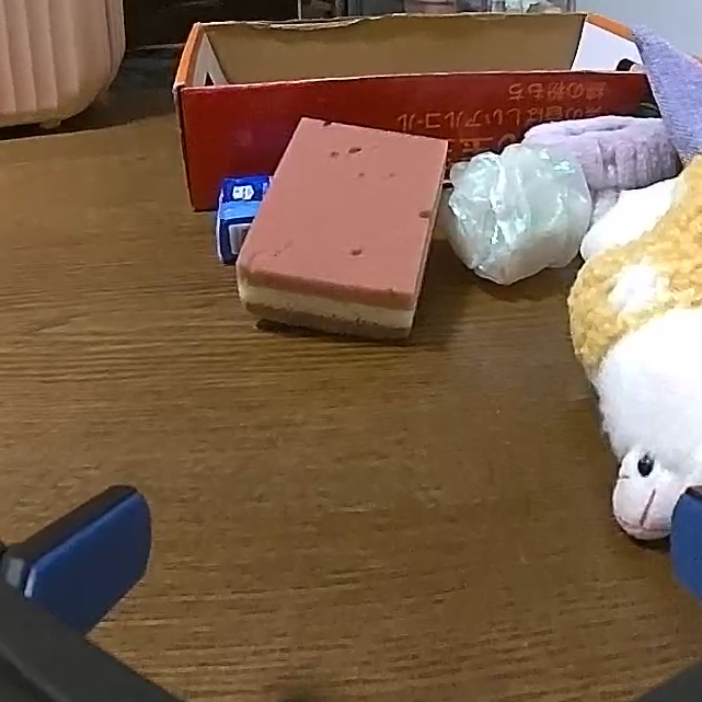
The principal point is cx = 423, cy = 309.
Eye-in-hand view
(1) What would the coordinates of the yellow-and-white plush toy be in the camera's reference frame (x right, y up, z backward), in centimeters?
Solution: (8.6, 0.7, -24.7)
